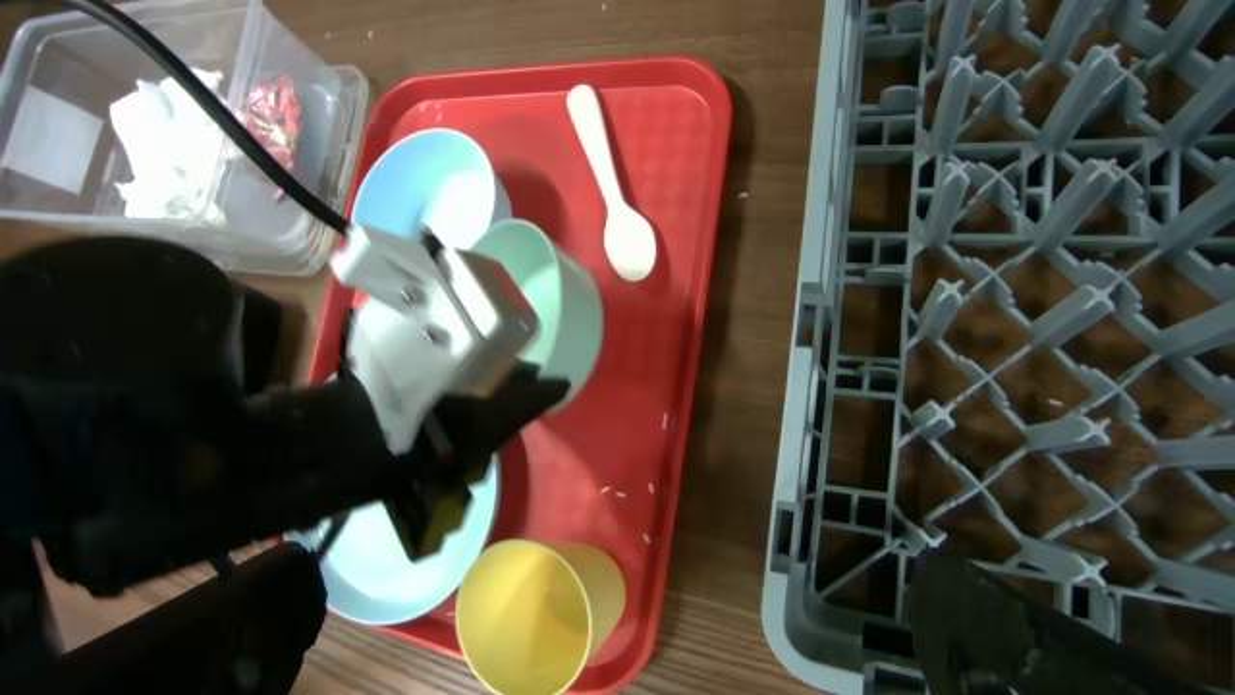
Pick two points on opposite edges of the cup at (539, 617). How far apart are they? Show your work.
Physical span ≈ 8.7 cm
Edge pixels: (456, 617), (618, 617)
Span in pixels = 618 - 456 = 162 px
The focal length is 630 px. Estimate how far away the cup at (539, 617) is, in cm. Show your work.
Depth = focal length · physical span / span in pixels = 630 · 8.7 / 162 = 33.8 cm
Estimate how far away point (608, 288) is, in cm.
41.9
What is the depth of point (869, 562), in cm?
32.0
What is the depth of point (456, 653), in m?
0.39
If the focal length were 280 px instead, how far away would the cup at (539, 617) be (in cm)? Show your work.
Depth = focal length · physical span / span in pixels = 280 · 8.7 / 162 = 15.0 cm
